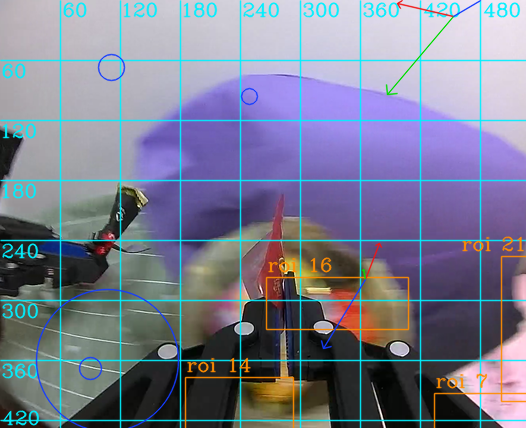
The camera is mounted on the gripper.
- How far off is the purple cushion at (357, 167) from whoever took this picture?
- 32.1 centimeters
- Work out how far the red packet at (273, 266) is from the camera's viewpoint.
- 11.8 centimeters
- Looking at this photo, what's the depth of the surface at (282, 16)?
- 28.8 centimeters
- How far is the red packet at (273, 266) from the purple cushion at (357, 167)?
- 25.6 centimeters
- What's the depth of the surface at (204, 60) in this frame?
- 32.0 centimeters
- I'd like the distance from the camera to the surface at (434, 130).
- 34.9 centimeters
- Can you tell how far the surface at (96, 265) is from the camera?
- 16.0 centimeters
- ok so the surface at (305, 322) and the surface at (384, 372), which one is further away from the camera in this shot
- the surface at (305, 322)
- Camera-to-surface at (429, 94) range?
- 37.2 centimeters
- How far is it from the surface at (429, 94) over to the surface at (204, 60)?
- 43.8 centimeters
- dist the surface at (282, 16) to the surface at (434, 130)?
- 33.0 centimeters
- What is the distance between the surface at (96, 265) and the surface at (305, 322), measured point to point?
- 17.0 centimeters
